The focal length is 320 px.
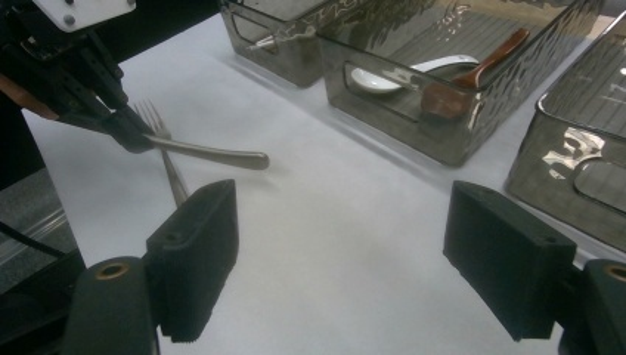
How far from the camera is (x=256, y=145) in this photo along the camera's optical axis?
0.32m

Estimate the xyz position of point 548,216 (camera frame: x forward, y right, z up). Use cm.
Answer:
(21.6, 16.0, -2.6)

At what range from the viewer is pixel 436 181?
0.25 metres

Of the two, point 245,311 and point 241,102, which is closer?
point 245,311

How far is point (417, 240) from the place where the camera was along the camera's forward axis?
8.83 inches

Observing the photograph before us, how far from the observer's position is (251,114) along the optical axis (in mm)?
348

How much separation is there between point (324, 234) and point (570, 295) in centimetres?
18.0

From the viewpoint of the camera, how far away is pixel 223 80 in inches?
15.76

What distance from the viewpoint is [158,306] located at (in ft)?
0.22

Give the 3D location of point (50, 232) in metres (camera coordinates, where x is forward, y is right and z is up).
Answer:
(1.172, -0.963, -0.203)

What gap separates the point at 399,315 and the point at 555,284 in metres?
0.14

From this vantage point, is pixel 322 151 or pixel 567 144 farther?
pixel 322 151

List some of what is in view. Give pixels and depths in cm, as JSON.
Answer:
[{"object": "utensil", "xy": [210, 154], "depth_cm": 28.5}, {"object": "fork", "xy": [172, 169], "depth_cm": 31.0}]

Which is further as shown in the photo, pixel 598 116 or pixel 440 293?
pixel 598 116

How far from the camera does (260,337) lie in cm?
20.0

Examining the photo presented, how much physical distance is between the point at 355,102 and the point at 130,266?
0.26 metres

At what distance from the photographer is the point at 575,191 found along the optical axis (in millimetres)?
192

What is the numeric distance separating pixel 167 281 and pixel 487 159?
0.855ft
